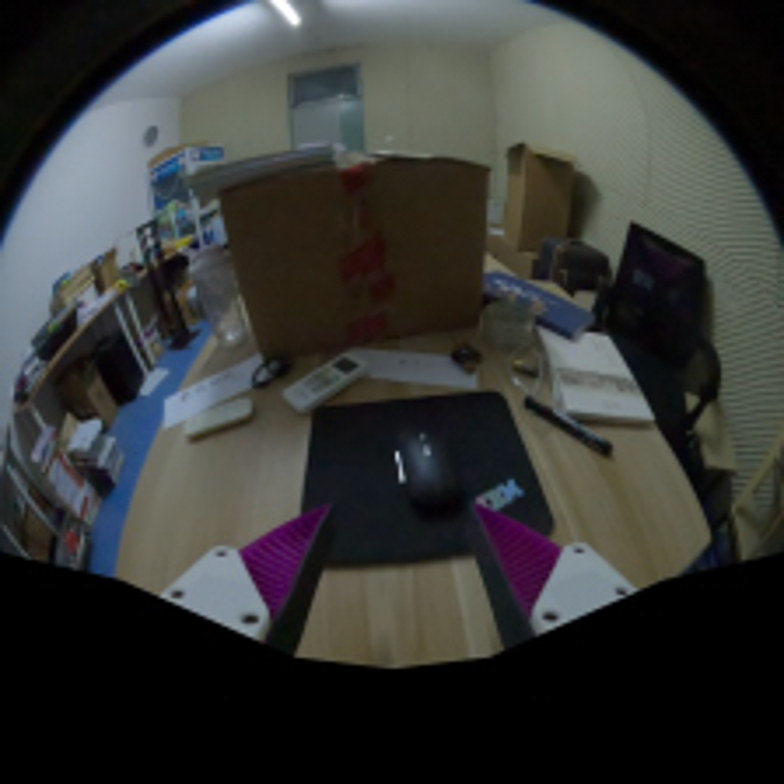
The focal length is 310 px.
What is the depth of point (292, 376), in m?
0.479
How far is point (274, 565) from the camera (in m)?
0.096
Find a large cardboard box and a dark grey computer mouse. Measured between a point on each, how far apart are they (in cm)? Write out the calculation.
Large cardboard box: pixel (323, 260), depth ≈ 41.6 cm
Dark grey computer mouse: pixel (428, 474), depth ≈ 28.4 cm
Gap across the image ≈ 30.4 cm
Depth gap = 41.6 - 28.4 = 13.2 cm
Straight-line distance = sqrt(gap across the image^2 + depth gap^2) = sqrt(30.4^2 + 13.2^2) = 33.1 cm
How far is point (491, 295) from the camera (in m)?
0.603
